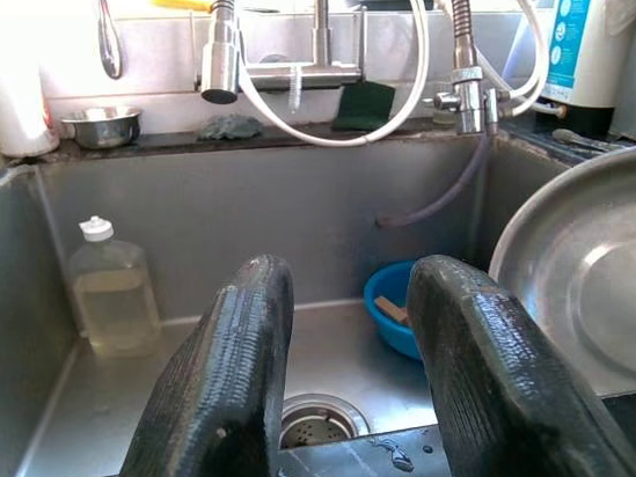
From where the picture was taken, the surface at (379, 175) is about 55.6 cm away.
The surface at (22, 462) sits 39.3 cm from the camera.
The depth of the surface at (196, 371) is 6.2 cm.
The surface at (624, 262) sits 30.2 cm from the camera.
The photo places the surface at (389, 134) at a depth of 54.4 cm.
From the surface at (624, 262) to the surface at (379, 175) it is 30.0 cm.
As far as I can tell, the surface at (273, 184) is 53.5 cm from the camera.
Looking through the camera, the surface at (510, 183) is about 52.1 cm away.
